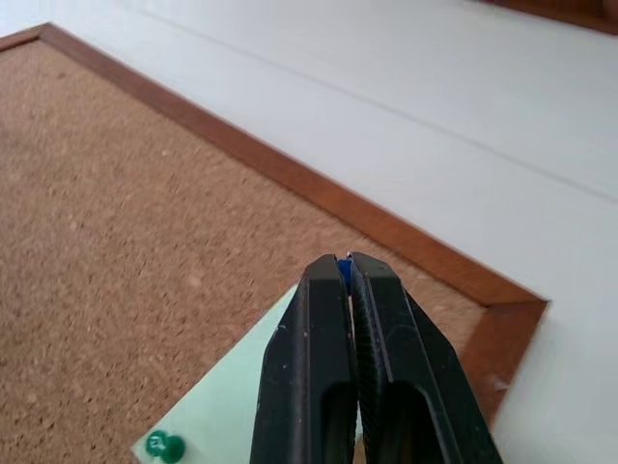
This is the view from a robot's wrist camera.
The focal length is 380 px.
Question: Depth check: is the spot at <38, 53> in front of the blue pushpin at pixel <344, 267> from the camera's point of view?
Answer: Nope

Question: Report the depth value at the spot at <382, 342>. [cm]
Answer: Close to 6.4 cm.

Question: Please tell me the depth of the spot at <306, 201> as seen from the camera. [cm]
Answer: 22.6 cm.

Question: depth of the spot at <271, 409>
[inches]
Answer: I'd estimate 2.3 in.

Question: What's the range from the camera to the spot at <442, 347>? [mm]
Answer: Roughly 65 mm.

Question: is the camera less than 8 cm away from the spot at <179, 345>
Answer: Nope

